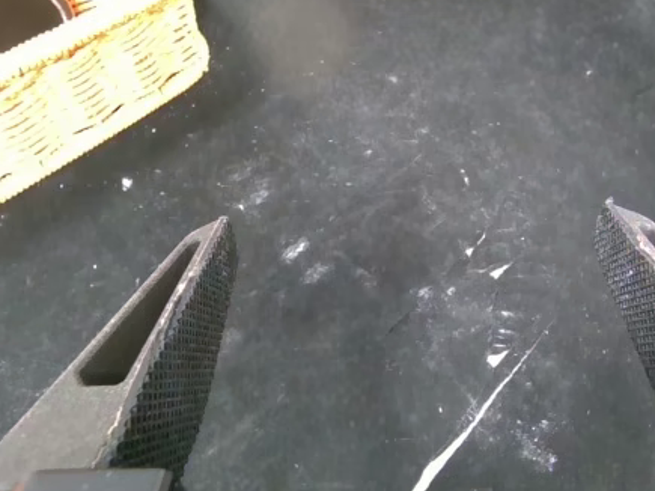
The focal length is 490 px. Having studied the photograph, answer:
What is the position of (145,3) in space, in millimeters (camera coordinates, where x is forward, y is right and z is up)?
(212, -76, 102)

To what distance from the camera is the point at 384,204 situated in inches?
10.23

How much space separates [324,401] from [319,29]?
218 mm

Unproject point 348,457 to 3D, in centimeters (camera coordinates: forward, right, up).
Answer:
(21.2, 1.0, -9.2)

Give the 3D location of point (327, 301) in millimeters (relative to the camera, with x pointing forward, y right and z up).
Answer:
(237, 1, -27)

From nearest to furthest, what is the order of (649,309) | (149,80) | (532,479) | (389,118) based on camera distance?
(649,309)
(532,479)
(149,80)
(389,118)

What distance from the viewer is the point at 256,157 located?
263 millimetres

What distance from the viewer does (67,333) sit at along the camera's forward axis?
223 mm

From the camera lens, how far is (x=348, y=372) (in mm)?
226

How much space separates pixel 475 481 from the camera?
0.21 metres

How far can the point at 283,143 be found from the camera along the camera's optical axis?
268 millimetres

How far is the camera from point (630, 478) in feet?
0.70

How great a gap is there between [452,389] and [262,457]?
0.297ft

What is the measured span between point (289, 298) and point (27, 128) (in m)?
0.14

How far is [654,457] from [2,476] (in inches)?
10.28

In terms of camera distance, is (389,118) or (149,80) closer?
(149,80)

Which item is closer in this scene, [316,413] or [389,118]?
[316,413]

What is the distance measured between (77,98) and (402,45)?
18.5 cm

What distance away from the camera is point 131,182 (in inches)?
9.92

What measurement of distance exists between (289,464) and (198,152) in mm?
159

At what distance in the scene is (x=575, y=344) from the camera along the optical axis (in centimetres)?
23.8

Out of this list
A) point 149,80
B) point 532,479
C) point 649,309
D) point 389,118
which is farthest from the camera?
point 389,118
